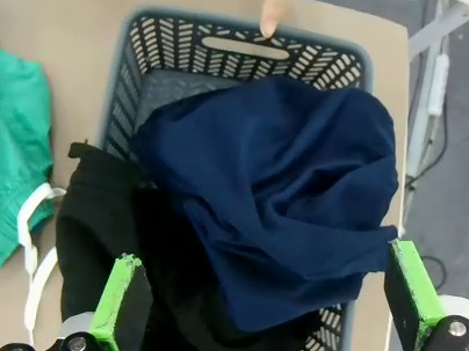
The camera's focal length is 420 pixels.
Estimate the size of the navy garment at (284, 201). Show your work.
Real size ≈ 18.1 cm
Edge pixels: (245, 84), (320, 308)
Size in pixels = √((320 - 245)² + (308 - 84)²) = 236 px
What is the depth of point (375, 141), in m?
0.336
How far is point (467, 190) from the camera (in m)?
1.565
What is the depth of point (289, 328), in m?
0.329
